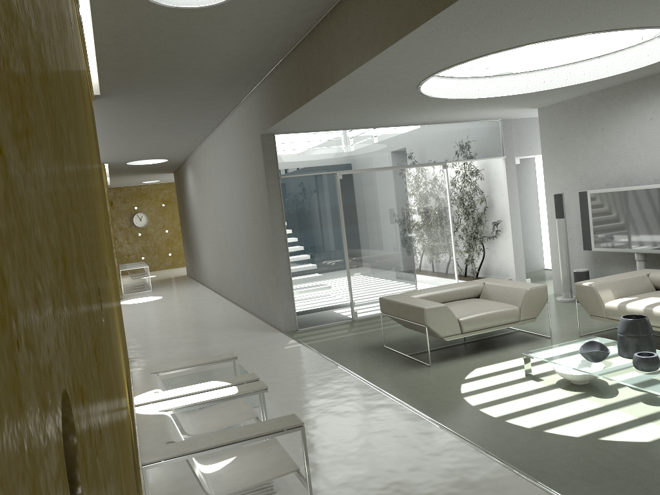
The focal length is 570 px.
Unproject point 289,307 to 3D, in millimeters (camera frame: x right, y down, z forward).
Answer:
(-562, 827, 7847)

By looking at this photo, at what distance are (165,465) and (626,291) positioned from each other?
4.60 metres

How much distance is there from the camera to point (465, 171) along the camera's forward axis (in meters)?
9.58

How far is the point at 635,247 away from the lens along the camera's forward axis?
6706mm

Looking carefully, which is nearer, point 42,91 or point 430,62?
point 42,91

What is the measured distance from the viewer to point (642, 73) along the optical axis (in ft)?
20.6

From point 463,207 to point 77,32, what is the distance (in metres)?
7.82

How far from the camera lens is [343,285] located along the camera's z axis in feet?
26.6

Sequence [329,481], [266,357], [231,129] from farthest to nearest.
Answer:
1. [231,129]
2. [266,357]
3. [329,481]

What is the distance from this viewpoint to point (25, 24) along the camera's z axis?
56cm

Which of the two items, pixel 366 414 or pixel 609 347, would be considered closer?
pixel 366 414

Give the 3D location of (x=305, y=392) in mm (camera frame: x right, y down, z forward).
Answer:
(-223, 1306, 5137)

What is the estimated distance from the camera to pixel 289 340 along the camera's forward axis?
731cm

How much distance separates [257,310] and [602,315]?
209 inches

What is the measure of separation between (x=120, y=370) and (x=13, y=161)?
213 centimetres

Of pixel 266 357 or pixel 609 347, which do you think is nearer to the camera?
pixel 609 347

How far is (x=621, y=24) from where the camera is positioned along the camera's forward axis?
414cm

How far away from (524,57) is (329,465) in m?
4.66

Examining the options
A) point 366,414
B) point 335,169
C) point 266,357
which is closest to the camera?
point 366,414

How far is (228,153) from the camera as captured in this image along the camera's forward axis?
9773 mm

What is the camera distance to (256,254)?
8.77 meters

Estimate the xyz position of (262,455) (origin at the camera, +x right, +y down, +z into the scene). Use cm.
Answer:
(-36, 109, 300)

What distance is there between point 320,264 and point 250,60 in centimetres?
297
